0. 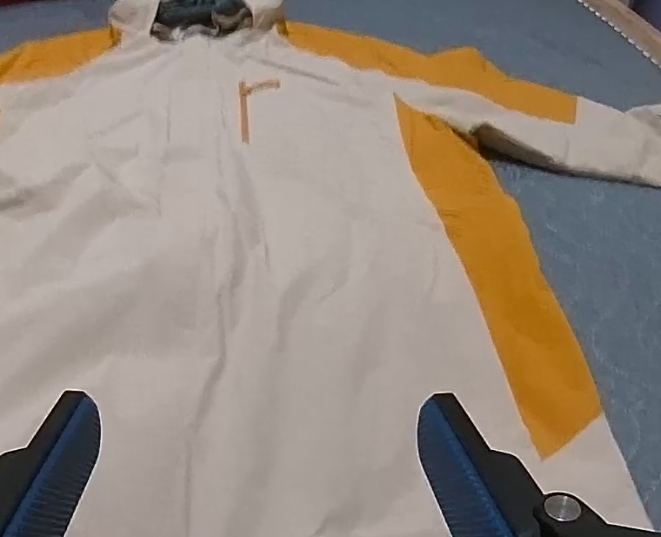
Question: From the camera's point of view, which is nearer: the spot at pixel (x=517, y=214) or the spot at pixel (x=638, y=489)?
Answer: the spot at pixel (x=638, y=489)

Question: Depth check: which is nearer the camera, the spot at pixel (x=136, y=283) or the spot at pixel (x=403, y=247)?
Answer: the spot at pixel (x=136, y=283)

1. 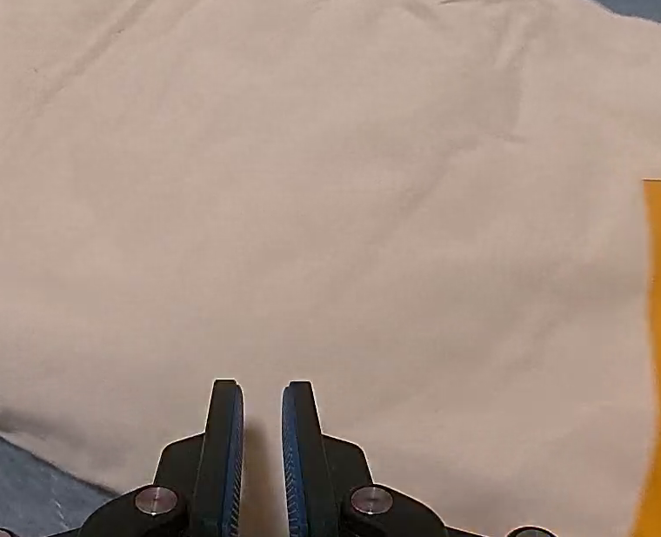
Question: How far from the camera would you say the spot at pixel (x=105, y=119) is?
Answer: 25.1 centimeters

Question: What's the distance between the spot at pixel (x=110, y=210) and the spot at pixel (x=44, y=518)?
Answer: 14.4 centimeters

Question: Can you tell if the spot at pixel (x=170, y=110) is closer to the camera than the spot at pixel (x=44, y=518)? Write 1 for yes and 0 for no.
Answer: 0

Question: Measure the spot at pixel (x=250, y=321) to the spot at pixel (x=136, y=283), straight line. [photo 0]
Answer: 8.4 centimeters

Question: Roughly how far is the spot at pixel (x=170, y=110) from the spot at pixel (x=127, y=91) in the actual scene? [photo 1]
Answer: 3.2 centimeters

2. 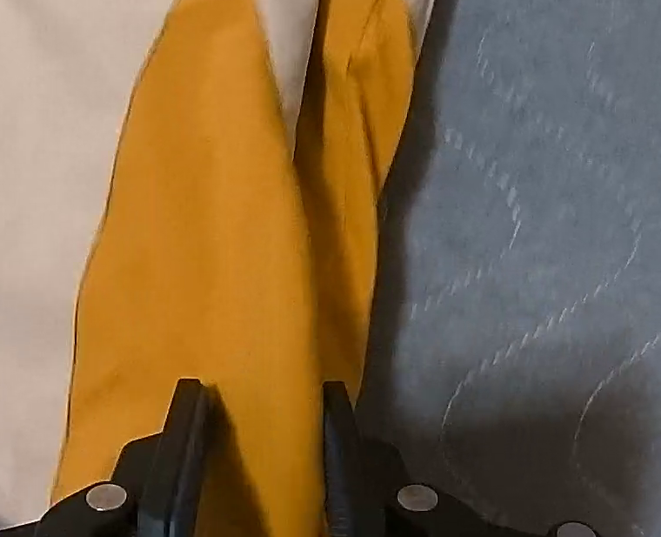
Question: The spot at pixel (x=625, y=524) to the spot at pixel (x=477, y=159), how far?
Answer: 16.0 centimeters

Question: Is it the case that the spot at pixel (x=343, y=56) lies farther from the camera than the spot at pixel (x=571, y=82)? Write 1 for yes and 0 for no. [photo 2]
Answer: 0

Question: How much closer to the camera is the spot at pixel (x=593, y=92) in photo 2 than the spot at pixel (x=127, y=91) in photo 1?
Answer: 4.9 centimeters

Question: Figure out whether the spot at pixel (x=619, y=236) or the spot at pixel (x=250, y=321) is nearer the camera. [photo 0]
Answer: the spot at pixel (x=250, y=321)

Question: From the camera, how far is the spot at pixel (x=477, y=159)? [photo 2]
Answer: 21.1 centimeters

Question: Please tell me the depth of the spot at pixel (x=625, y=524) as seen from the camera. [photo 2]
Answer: 17.1 centimeters

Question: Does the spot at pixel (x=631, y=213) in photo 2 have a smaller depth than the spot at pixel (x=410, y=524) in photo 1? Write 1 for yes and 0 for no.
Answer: 0

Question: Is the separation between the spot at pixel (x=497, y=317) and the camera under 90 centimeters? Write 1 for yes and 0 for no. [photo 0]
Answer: 1

